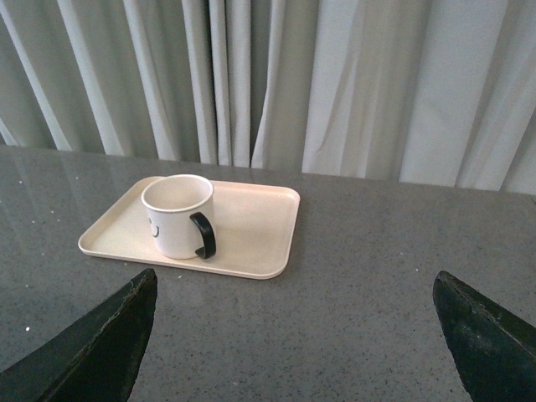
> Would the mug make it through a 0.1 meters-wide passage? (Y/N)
Y
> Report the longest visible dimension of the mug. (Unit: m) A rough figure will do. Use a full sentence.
At full length, the mug measures close to 0.12 meters.
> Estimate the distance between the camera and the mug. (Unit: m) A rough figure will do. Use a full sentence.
Relative to the camera, the mug sits at a depth of 0.43 meters.
